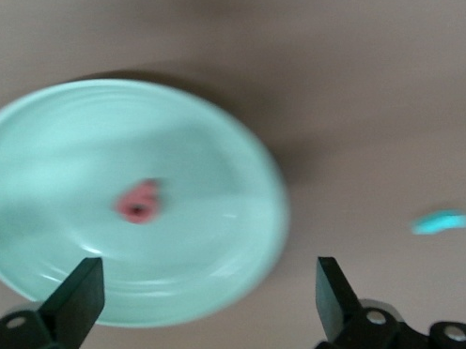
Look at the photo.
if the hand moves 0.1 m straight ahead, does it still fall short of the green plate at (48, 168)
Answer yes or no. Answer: No
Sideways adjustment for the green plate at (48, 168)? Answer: That's 11 cm left.
